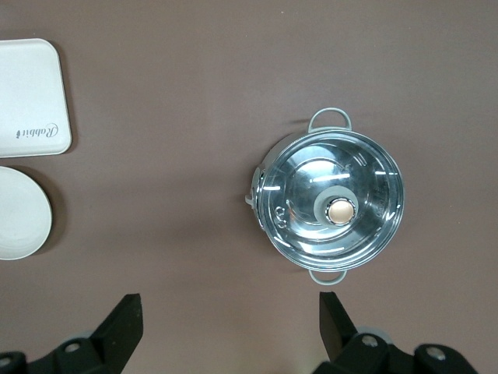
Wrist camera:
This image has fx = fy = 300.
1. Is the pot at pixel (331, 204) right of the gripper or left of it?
Right, as far as I can tell.
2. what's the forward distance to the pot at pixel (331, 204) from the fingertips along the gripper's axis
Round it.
Approximately 0.29m.
